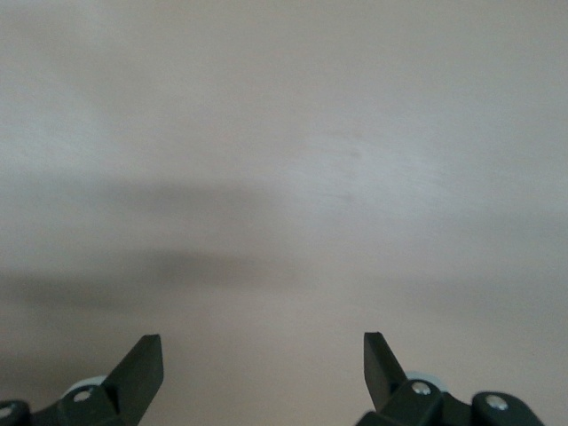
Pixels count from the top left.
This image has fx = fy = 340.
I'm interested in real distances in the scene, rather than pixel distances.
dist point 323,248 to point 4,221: 336 millimeters
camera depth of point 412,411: 95 millimeters
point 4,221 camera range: 355 millimeters
